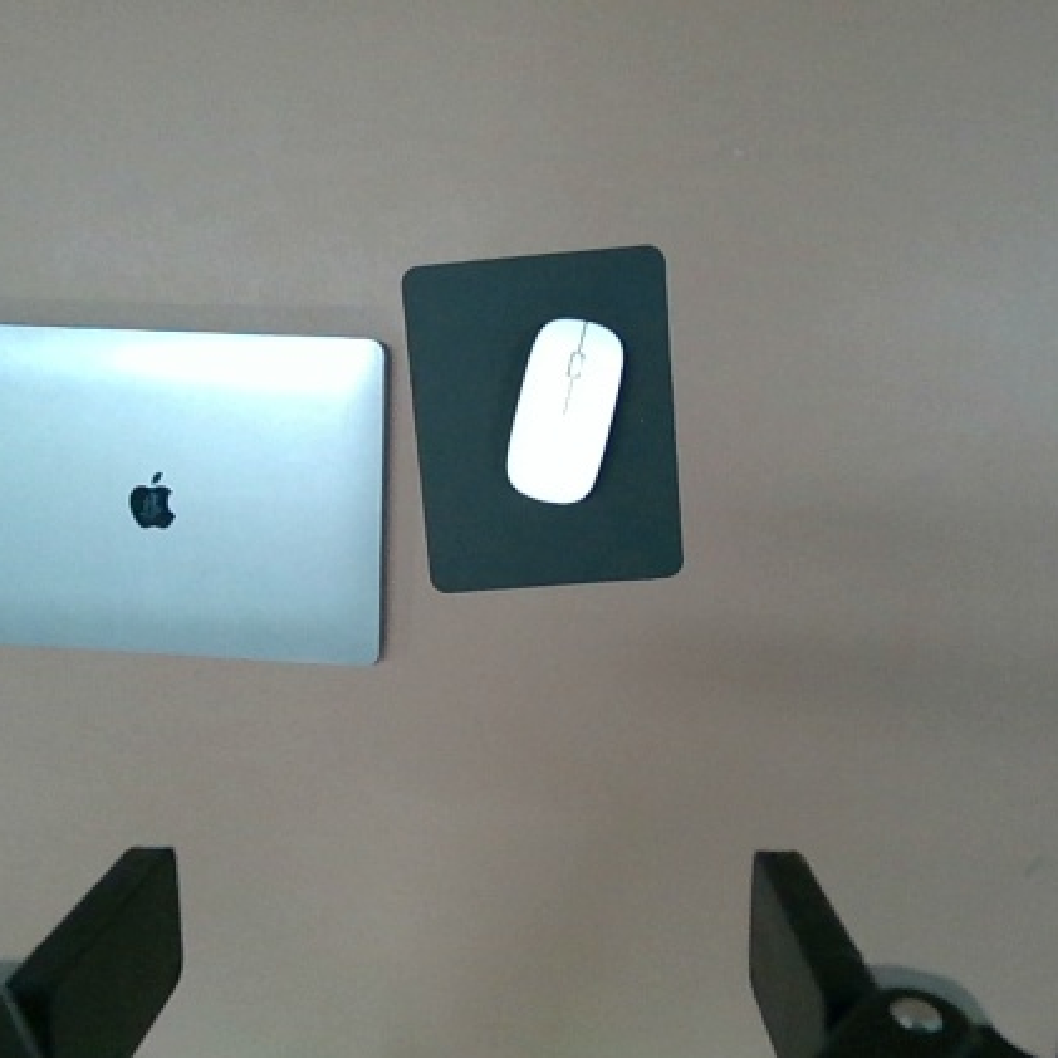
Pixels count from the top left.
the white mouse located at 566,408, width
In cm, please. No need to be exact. My estimate is 6 centimetres.
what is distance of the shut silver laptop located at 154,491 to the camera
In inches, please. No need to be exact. Roughly 25 inches from the viewpoint.
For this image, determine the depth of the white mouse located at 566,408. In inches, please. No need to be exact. 23 inches, roughly.
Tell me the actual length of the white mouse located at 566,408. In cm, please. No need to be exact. It measures roughly 11 centimetres.
